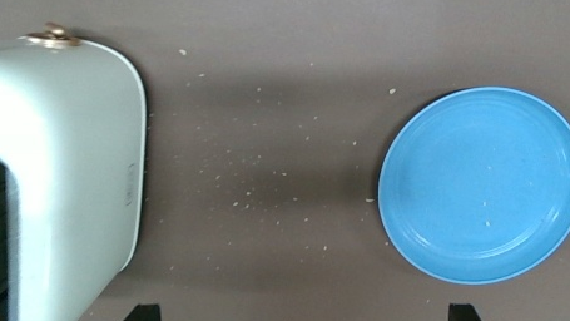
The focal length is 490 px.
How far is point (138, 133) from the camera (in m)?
0.433
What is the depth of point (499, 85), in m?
0.463
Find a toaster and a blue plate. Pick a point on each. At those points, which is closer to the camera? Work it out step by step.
Toaster: at (39, 113), depth ~ 30.0 cm
Blue plate: at (481, 188), depth ~ 48.2 cm
Depths: 30.0 < 48.2
Closer to the camera: toaster
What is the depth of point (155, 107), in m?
0.458
